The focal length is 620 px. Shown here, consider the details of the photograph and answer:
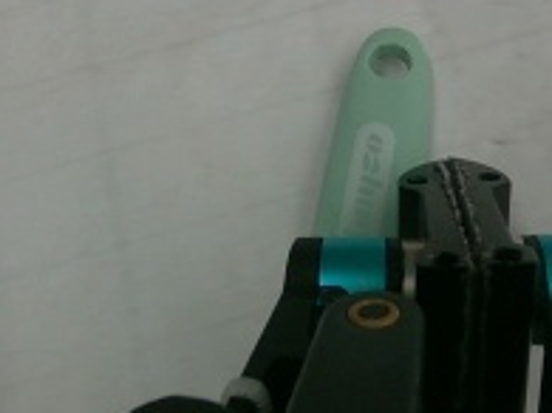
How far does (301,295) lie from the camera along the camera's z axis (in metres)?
0.076

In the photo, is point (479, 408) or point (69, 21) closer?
point (479, 408)

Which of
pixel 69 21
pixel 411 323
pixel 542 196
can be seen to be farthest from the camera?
pixel 69 21

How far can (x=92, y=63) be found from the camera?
0.442 ft

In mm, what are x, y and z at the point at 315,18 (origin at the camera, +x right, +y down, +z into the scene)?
(9, -40, 129)

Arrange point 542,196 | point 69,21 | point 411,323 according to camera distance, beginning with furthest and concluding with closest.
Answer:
point 69,21, point 542,196, point 411,323

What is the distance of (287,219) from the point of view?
115 mm

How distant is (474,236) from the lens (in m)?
0.074

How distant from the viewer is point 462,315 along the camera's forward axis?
0.069 meters

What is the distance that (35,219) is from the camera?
0.410 ft

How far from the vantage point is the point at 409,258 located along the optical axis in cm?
7.4

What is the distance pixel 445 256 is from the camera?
0.071 metres

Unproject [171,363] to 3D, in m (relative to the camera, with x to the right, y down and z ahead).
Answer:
(-0.017, 0.027, 0.111)

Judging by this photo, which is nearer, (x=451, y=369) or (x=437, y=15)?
(x=451, y=369)

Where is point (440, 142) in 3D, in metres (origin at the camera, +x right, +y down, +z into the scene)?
(0.031, -0.012, 0.115)

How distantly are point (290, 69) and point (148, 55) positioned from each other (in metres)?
0.030

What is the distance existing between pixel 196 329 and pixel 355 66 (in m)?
0.058

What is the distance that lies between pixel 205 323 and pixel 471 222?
5.4 centimetres

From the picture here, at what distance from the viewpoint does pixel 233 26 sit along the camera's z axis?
13.2 centimetres

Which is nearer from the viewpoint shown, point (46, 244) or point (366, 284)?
point (366, 284)

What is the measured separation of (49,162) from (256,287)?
0.049m
